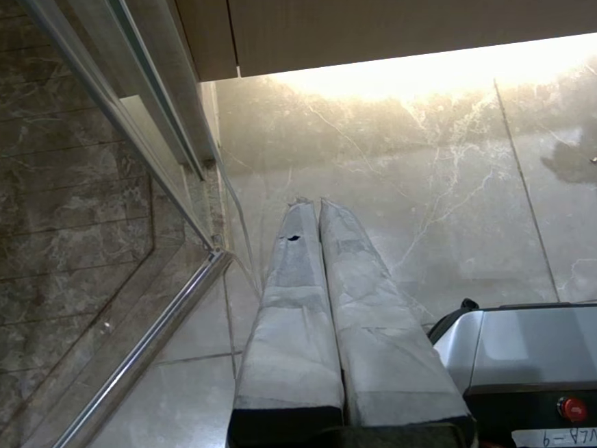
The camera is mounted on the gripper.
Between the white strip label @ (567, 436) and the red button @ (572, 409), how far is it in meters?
0.033 meters.
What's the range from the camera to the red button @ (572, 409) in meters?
0.528 meters.
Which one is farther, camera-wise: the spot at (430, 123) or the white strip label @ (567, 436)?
The spot at (430, 123).
